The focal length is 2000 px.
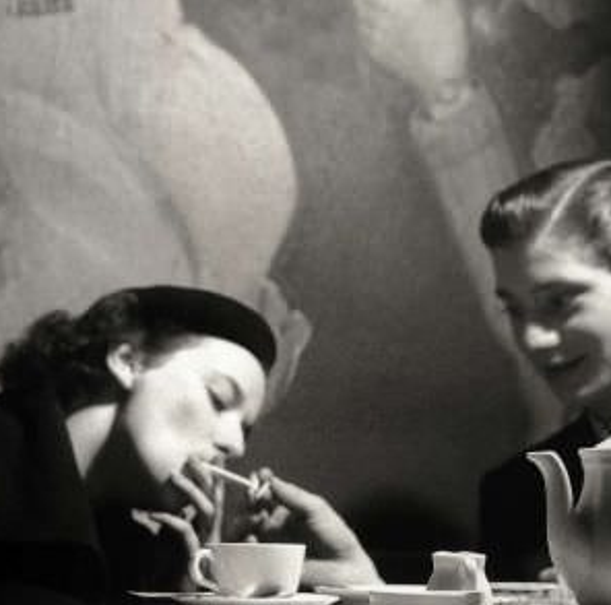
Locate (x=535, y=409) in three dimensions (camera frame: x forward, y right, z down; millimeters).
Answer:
(3892, 447, 209)

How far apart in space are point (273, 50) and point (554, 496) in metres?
1.77

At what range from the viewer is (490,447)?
386cm

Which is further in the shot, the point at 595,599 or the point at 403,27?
the point at 403,27

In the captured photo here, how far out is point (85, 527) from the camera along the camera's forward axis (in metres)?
3.58

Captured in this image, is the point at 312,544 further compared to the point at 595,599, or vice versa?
the point at 312,544

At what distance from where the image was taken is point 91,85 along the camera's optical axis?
3.66m

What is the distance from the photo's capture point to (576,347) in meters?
3.91

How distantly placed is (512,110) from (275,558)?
1682 mm

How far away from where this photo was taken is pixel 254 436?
3737 mm

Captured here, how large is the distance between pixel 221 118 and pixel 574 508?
1740 millimetres

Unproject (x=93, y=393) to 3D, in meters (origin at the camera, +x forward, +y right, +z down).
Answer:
(3.64, -0.38, 0.16)

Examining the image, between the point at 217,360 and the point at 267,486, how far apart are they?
0.25m

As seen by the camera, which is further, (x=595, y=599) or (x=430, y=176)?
(x=430, y=176)

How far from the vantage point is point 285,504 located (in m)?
3.70

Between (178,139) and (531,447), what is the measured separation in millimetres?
902

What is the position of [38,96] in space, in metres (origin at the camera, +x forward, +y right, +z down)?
(3.63, -0.48, -0.37)

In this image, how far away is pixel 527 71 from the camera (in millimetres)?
3950

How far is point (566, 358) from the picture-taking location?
3908 millimetres

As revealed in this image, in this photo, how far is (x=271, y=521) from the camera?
367 cm

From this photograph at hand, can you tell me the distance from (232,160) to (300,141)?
14 centimetres
